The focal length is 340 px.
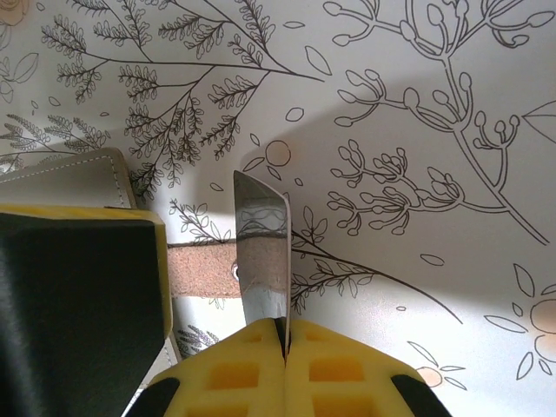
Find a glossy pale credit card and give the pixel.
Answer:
[261, 248]

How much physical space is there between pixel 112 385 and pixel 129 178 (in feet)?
0.284

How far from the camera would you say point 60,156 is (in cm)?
15.3

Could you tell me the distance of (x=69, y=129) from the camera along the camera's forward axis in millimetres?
147

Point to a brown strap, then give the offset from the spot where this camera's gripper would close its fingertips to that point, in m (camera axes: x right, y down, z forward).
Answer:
(200, 271), offset (-0.034, -0.010, 0.044)

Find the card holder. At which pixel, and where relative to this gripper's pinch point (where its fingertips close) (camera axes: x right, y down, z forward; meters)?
(69,178), offset (-0.090, -0.048, 0.048)

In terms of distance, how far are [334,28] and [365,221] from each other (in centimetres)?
5.8

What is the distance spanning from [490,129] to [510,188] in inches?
0.67

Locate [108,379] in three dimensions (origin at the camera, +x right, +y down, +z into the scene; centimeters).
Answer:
(-3.8, 3.8, 7.5)

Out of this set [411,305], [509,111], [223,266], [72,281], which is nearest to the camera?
[72,281]

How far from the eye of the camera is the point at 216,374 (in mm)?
68

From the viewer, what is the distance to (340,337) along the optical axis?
78 mm

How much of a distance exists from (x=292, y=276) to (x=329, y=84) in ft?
0.217

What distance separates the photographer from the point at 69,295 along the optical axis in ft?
0.202

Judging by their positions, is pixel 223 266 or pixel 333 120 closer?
pixel 333 120

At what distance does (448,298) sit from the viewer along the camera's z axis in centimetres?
10.4

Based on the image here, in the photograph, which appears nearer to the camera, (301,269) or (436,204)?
(436,204)

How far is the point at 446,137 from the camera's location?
9.4 cm

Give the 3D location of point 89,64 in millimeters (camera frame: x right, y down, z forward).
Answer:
(-77, -58, 135)

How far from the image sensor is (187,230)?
13.6 cm
